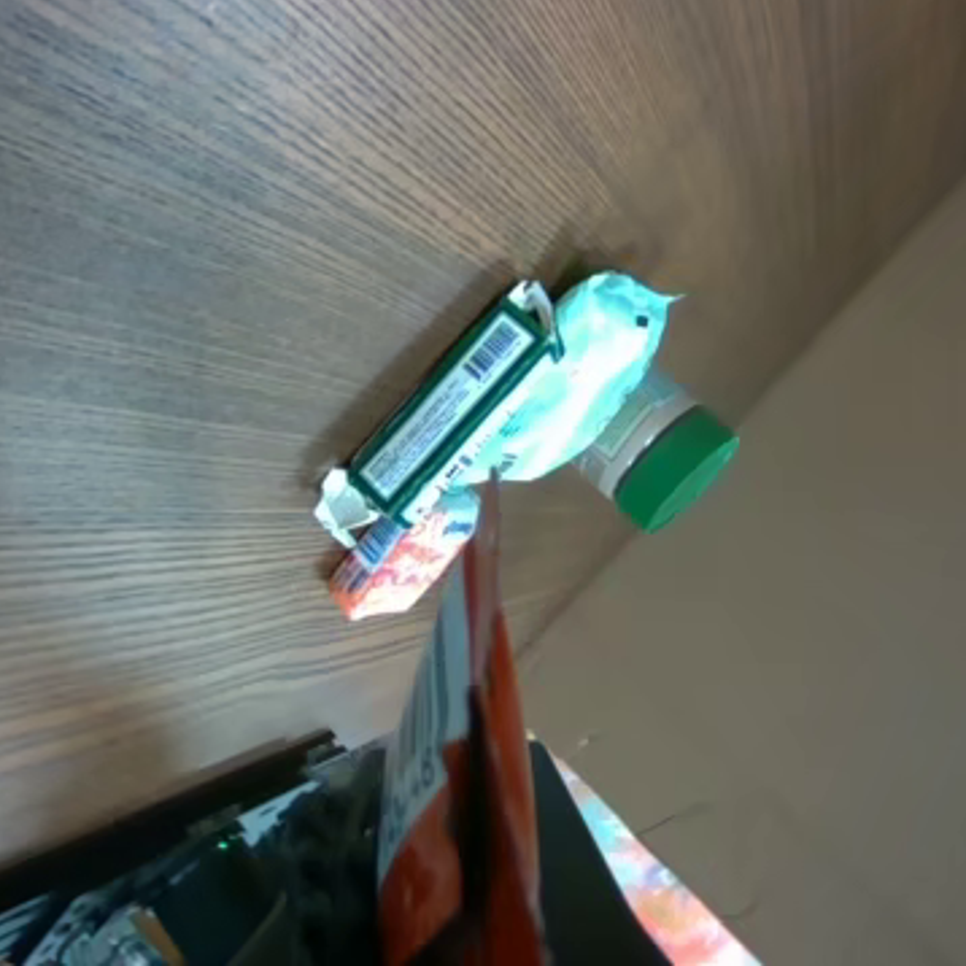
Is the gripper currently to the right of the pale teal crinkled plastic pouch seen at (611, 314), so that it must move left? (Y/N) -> N
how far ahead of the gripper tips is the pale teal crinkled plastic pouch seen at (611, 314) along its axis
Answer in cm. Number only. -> 28.1
